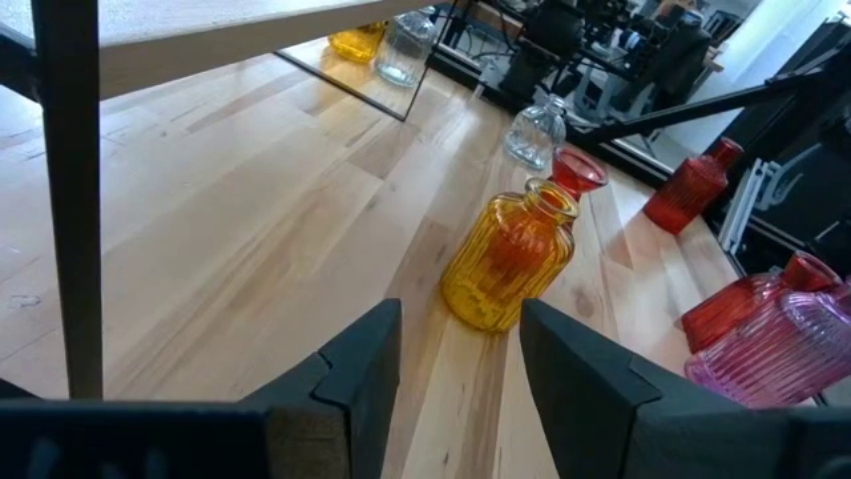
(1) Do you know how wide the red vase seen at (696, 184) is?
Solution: 5.6 cm
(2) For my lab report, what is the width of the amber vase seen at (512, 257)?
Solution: 5.8 cm
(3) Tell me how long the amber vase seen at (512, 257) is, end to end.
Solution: 10.1 cm
